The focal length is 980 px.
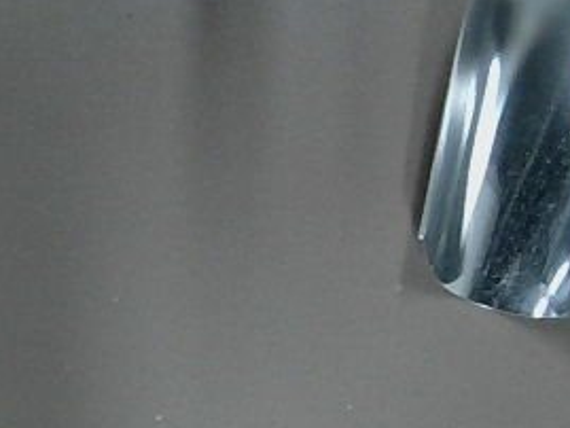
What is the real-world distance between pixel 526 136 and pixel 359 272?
0.230 feet

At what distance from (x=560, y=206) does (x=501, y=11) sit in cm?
6.5

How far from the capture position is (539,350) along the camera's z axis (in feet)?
1.142

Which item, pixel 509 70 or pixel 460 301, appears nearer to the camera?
pixel 509 70

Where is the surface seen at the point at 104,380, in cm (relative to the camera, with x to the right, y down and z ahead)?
(-6.2, 5.8, 33.4)

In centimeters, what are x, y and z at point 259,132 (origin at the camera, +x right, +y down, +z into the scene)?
(-0.9, -2.8, 34.1)

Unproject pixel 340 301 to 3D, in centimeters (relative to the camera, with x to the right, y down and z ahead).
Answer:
(1.9, 3.1, 34.2)

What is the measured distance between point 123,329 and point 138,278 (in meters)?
0.018

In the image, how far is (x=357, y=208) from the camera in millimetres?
344

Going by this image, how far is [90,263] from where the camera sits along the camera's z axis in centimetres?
33.4

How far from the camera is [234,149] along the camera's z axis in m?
0.340

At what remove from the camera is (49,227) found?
33.3cm

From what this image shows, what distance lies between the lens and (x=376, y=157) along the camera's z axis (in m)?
0.345

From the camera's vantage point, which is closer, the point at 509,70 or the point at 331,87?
the point at 509,70

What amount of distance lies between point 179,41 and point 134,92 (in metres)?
0.023

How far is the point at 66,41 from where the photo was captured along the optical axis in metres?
0.336

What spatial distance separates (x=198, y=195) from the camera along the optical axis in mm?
338

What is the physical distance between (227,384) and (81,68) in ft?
0.394

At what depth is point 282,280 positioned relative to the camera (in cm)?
34.0
